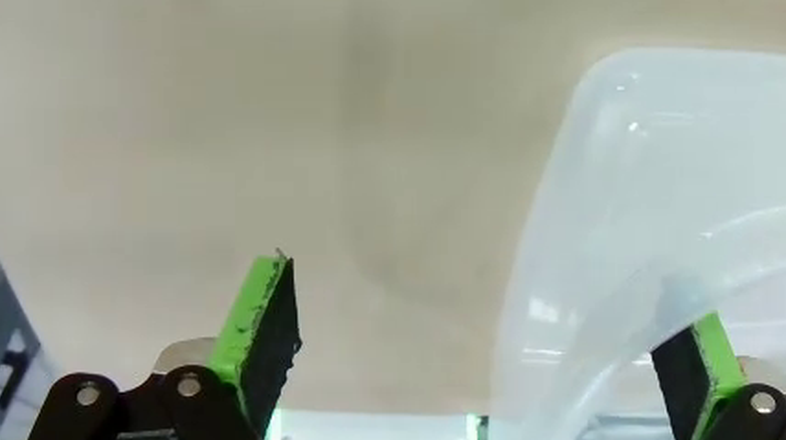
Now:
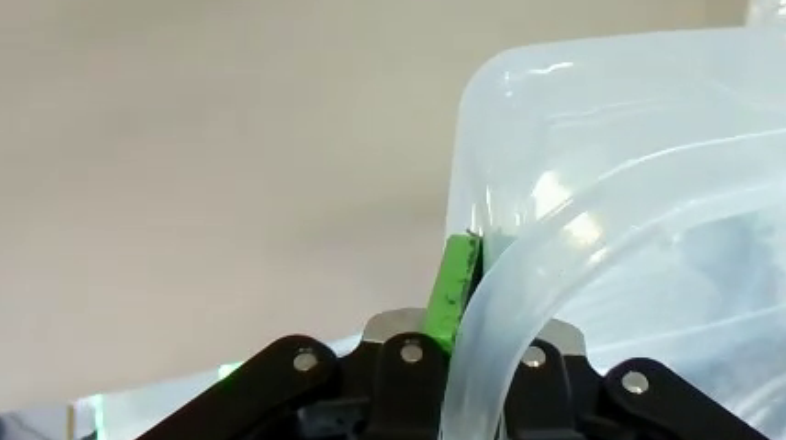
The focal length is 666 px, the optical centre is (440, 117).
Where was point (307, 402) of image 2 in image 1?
on the gripper
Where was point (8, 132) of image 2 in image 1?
out of view
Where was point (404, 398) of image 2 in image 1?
on the gripper
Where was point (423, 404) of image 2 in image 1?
on the gripper
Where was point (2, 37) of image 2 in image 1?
out of view
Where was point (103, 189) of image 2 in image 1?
[658, 148]
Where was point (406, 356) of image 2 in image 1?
on the gripper
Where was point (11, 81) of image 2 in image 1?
out of view
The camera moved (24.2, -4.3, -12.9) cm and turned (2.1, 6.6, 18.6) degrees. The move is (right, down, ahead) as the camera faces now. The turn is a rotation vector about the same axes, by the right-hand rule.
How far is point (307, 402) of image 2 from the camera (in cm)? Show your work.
Match in image 1: it moves with the camera, so can't triangulate
Estimated depth ≈ 9.8 cm
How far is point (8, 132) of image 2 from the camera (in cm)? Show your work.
Match in image 1: out of view, so can't triangulate
Estimated depth ≈ 31.1 cm
